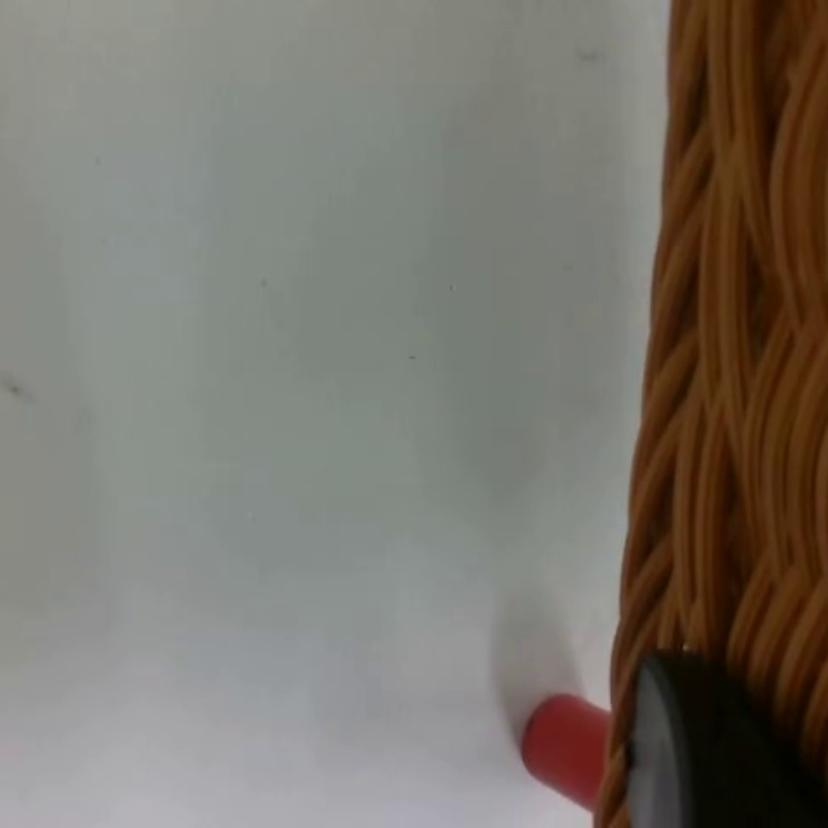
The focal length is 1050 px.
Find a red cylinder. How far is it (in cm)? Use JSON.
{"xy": [564, 728], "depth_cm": 31.5}
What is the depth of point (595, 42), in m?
0.32
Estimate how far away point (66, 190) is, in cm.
25.0
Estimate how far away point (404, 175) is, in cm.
29.0
